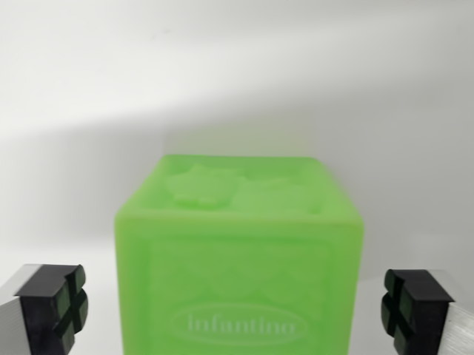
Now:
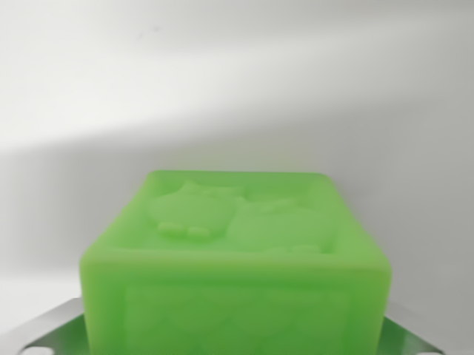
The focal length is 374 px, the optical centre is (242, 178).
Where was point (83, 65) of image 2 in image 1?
[105, 62]
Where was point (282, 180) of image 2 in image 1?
[278, 162]
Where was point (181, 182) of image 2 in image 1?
[191, 163]
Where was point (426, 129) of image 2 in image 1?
[403, 118]
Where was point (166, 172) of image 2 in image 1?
[177, 155]
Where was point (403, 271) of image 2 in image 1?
[384, 244]
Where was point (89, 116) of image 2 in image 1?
[110, 106]
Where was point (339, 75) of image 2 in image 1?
[327, 71]
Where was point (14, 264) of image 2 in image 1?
[41, 238]
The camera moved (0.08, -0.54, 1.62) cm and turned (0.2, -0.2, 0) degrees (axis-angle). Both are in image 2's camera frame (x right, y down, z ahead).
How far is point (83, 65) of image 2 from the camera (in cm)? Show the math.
Same point in image 1: (105, 62)
Lens distortion: small
Corrected for the turn = (105, 62) rotated by (-0.2, 0.2, 0) degrees = (107, 64)
Disparity in x = 107 - 83 = 24 px
Pixels from centre = 107 - 242 = -135 px
Depth = (focal length * move right - pixels from centre * move ahead) / disparity = (374 * 0.08 - (-135) * 1.62) / 24 = (29.92 - (-218.7)) / 24 = 248.62 / 24 = 10.4 cm
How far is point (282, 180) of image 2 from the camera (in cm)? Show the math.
Same point in image 1: (278, 162)
Lens distortion: small
Corrected for the turn = (278, 162) rotated by (-0.2, 0.2, 0) degrees = (279, 163)
Disparity in y = 163 - 180 = -17 px
Pixels from centre = 163 - 178 = -15 px
Depth = (focal length * move down - pixels from centre * move ahead) / disparity = (374 * (-0.54) - (-15) * 1.62) / (-17) = (-201.96 - (-24.3)) / (-17) = -177.66 / (-17) = 10.5 cm
